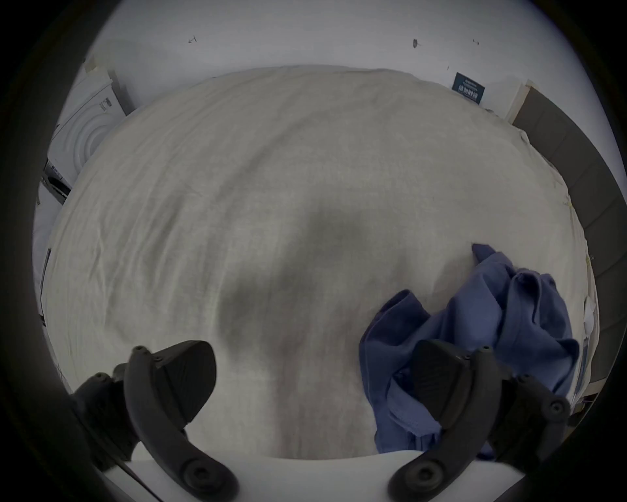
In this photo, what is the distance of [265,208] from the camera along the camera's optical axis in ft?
0.503

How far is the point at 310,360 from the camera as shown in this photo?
0.109 m

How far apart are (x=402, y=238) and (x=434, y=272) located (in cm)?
3.9

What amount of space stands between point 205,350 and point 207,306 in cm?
5.3

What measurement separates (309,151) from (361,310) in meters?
0.167

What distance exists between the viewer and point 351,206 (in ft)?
0.504

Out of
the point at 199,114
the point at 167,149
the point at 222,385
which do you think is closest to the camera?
the point at 222,385

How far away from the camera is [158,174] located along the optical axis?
0.184 meters

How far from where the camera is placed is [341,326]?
117 mm

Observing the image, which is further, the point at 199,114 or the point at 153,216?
the point at 199,114

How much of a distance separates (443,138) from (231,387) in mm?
402

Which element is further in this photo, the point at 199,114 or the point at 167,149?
the point at 199,114

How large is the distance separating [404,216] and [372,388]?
0.450 ft

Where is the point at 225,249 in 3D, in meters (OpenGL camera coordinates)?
(-0.072, 0.002, -0.139)

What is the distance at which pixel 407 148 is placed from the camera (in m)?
0.192

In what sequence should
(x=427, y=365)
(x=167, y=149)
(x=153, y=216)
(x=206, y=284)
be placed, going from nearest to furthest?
(x=427, y=365), (x=206, y=284), (x=153, y=216), (x=167, y=149)

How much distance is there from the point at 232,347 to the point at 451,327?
0.153 meters

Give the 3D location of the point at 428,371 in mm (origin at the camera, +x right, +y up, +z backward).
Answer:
(53, -56, -64)

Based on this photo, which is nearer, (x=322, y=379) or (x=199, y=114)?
(x=322, y=379)

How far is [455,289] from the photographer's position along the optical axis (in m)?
0.124

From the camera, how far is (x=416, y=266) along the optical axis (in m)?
0.132

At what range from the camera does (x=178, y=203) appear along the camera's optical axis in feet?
0.524

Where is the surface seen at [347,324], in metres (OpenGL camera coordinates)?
(0.023, -0.049, -0.118)
